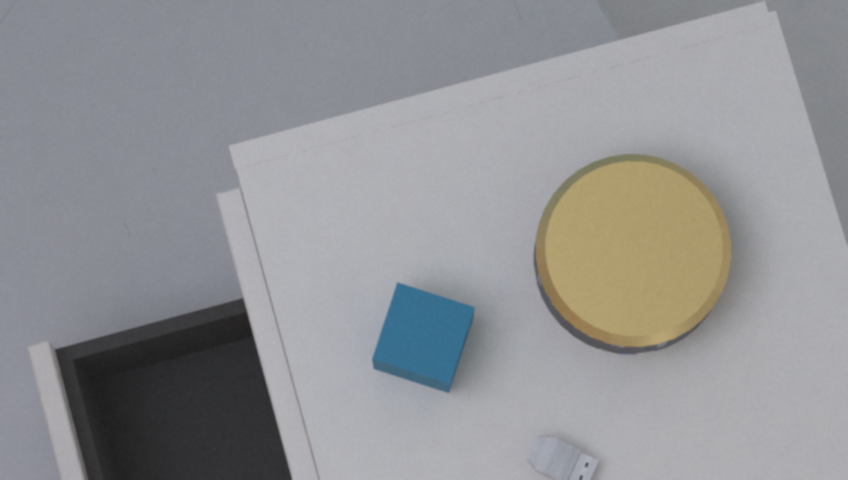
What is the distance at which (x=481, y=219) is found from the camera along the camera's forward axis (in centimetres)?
132.7

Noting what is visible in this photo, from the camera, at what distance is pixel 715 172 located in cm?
133.1

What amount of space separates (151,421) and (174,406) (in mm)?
16

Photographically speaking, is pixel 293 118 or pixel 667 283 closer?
pixel 667 283

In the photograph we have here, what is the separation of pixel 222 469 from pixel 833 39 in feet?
2.837

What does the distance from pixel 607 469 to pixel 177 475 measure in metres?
0.463

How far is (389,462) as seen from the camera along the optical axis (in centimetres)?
130.9

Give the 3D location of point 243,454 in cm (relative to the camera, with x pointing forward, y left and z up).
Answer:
(171.5, 10.4, -12.4)

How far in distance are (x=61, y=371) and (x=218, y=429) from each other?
5.00 inches

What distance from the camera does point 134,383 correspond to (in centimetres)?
172.2

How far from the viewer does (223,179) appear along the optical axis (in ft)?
5.763

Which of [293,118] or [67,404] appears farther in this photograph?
[293,118]

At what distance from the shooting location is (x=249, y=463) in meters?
1.714

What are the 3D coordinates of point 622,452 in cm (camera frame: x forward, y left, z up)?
(131.0, -8.7, -9.3)

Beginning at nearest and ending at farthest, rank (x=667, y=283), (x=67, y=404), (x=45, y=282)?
(x=667, y=283) < (x=67, y=404) < (x=45, y=282)

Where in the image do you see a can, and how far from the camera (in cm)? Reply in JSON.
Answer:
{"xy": [631, 254], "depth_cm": 128.9}

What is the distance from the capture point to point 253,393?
1.721m

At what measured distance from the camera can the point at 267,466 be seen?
171.4 centimetres
